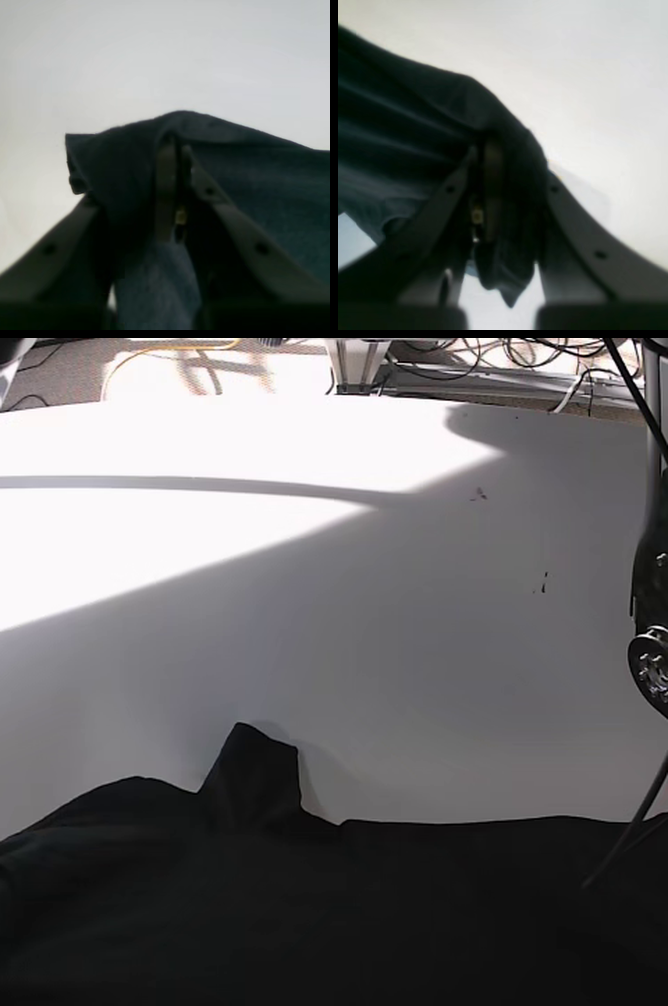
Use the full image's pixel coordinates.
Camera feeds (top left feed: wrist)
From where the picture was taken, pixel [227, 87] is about 18.1 in away.
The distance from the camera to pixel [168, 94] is 18.2 in.
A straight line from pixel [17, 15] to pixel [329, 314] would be 21.3 in long.
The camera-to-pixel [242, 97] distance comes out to 18.4 in.
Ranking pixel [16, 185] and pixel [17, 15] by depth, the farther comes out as pixel [16, 185].
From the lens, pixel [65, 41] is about 16.8 in away.
